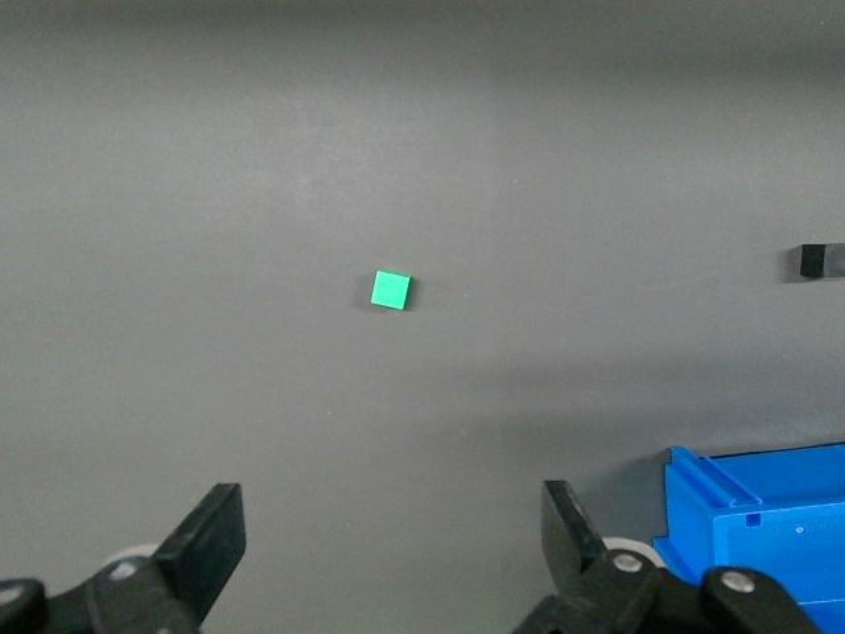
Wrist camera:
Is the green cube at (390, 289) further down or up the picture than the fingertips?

Up.

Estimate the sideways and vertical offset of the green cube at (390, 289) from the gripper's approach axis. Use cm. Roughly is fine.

3 centimetres left; 6 centimetres up.

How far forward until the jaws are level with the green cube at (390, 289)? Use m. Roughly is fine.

0.39 metres.

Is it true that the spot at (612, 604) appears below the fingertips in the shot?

Yes.

